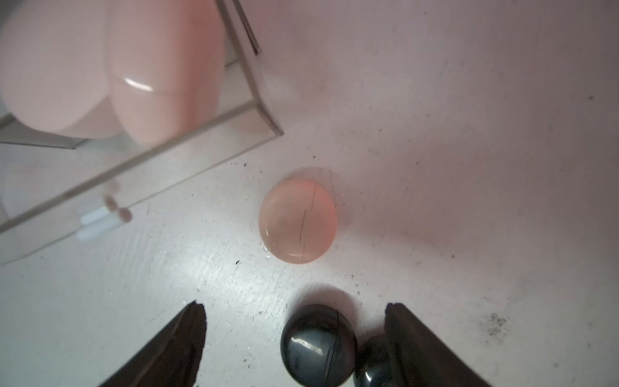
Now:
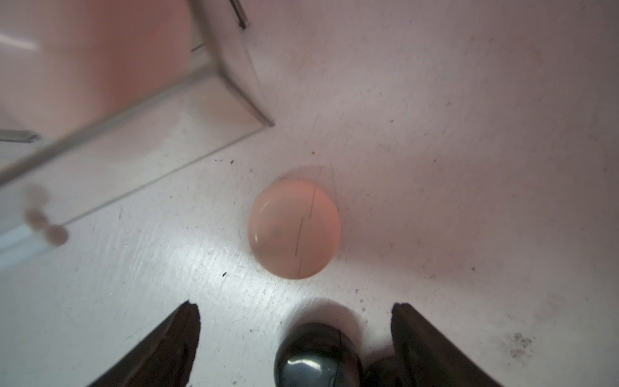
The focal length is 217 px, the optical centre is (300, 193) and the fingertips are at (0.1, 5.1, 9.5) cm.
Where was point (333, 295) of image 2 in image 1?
[332, 280]
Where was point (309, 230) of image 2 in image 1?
[311, 223]
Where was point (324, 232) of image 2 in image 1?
[323, 224]
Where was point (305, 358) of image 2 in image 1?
[307, 333]
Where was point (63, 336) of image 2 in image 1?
[94, 319]
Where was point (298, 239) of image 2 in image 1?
[301, 230]
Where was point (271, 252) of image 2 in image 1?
[279, 240]
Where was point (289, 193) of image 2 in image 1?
[293, 191]
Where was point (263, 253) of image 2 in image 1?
[271, 242]
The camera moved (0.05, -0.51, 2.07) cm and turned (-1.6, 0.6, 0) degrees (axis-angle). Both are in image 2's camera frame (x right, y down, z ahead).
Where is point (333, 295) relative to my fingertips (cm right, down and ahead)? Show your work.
In image 1: (332, 280)
Lens distortion: small
Corrected for the turn = (332, 280) rotated by (1.6, -0.6, 0) degrees = (329, 273)
Parallax in y = 273 - 295 = -22 px
Pixels from centre = 273 - 193 = 80 px
Depth = (focal length * move down - pixels from centre * move ahead) / parallax = (217 * (-0.51) - 80 * 2.07) / (-22) = (-110.67 - 165.6) / (-22) = -276.27 / (-22) = 12.6 cm
Right of the camera ≈ 1.9 cm
Down from the camera ≈ 5.6 cm
Offset = (right, down, depth) - fingertips = (1.9, 5.6, 12.6) - (0.1, 5.1, 9.5) = (1.8, 0.5, 3.1) cm
If I closed now, would that point be between the fingertips? no
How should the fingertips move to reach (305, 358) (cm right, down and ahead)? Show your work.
In image 1: (307, 333)
Lens distortion: small
Corrected for the turn = (307, 333) rotated by (1.6, -0.6, 0) degrees = (305, 325)
Parallax in y = 325 - 358 = -33 px
Pixels from centre = 325 - 193 = 132 px
Depth = (focal length * move down - pixels from centre * move ahead) / parallax = (217 * (-0.51) - 132 * 2.07) / (-33) = (-110.67 - 273.24) / (-33) = -383.91 / (-33) = 11.6 cm
Right of the camera ≈ 0.3 cm
Down from the camera ≈ 8.2 cm
Offset = (right, down, depth) - fingertips = (0.3, 8.2, 11.6) - (0.1, 5.1, 9.5) = (0.2, 3.1, 2.1) cm
If I closed now, would that point be between the fingertips? no
